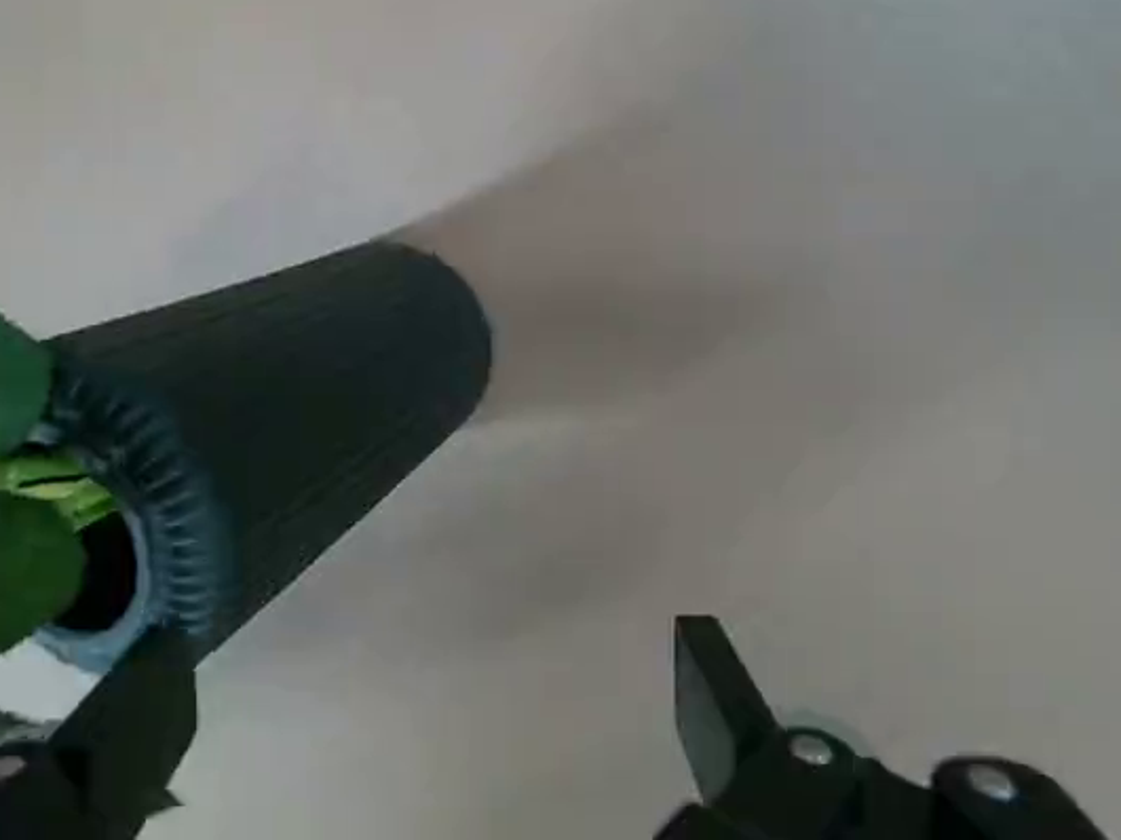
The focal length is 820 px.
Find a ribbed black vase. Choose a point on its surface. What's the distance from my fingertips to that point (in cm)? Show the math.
Where the fingertips would meet: pixel (441, 623), depth ≈ 15.6 cm
Ribbed black vase: pixel (245, 416), depth ≈ 19.6 cm
Forward = object depth - fingertip depth = 19.6 - 15.6 = 4.0 cm
Right of the fingertips ≈ -4.9 cm
Down from the fingertips ≈ -3.5 cm
Distance = √(forward² + right² + down²) = √(4.0² + (-4.9)² + (-3.5)²) = 7.2 cm
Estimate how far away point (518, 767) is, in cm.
39.4
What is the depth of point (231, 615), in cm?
18.8
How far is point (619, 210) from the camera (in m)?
0.314
